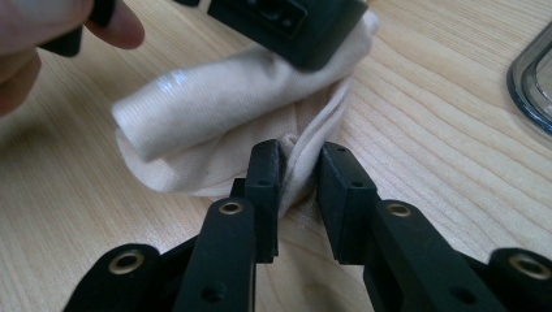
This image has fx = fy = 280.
### Can you tell if the spot at (285, 34) is closer to the camera than the spot at (67, 251)?
Yes.

### How far is the sock located at (215, 111) from me, looking through this camera? (in cm)
7.1 cm.

### Which of these is closer to the viewer: the spot at (197, 120) or the spot at (410, 142)?
The spot at (197, 120).

### So how far away from us is the spot at (232, 207) in this picture? (in cm)
6.7 cm.

### Distance of the spot at (232, 207) relative to the spot at (67, 251)? (in cm)
8.5 cm.

### Tell me the distance from the viewpoint to the spot at (168, 102). (in cm)
6.6 cm.

